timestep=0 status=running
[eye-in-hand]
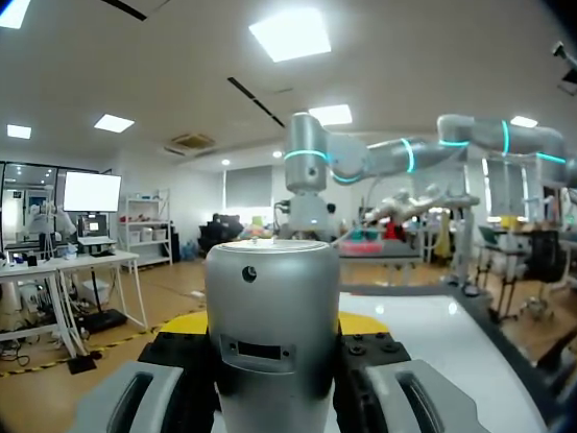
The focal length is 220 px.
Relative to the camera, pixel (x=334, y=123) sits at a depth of 3.45 m.
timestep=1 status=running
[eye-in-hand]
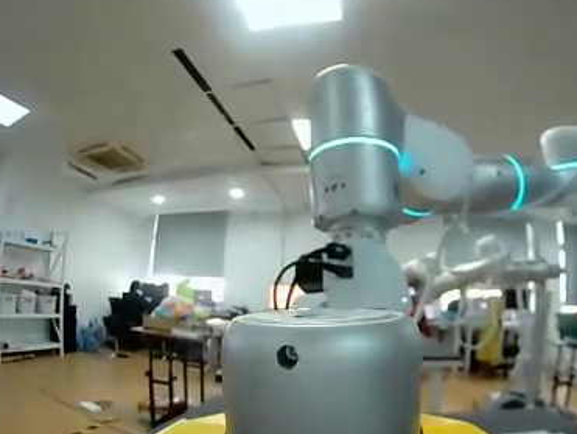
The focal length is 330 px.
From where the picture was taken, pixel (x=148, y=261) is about 5.79 m away.
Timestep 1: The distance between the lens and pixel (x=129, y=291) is 5.05 m.
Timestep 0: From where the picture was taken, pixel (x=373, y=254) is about 1.65 m away.
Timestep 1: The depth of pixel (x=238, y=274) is 5.11 m.
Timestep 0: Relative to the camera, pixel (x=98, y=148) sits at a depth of 3.26 m.
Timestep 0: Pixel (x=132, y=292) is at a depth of 2.45 m.
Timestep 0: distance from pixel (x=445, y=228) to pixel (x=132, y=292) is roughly 5.51 m
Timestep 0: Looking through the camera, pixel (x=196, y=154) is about 4.80 m away.
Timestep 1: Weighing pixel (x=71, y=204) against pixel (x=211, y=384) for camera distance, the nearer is pixel (x=211, y=384).
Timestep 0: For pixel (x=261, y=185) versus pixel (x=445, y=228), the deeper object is pixel (x=261, y=185).
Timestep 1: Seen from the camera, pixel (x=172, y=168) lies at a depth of 4.28 m.
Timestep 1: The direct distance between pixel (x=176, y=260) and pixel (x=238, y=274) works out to 1.12 m.
